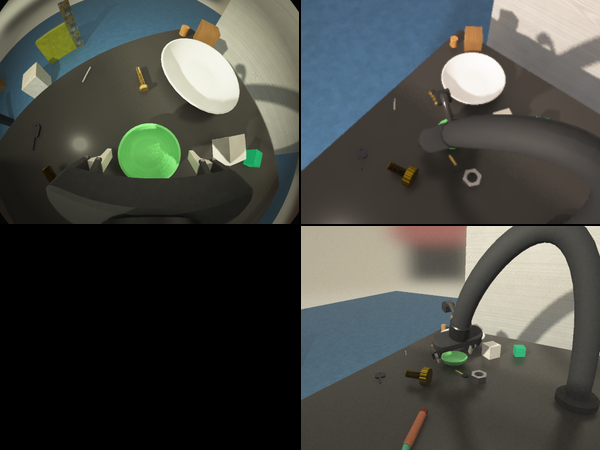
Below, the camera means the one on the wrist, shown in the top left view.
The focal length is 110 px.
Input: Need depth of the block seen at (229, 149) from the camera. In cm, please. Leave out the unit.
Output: 12.5
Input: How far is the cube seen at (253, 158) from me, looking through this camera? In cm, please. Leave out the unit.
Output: 14.1
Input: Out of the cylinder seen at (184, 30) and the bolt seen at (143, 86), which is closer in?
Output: bolt
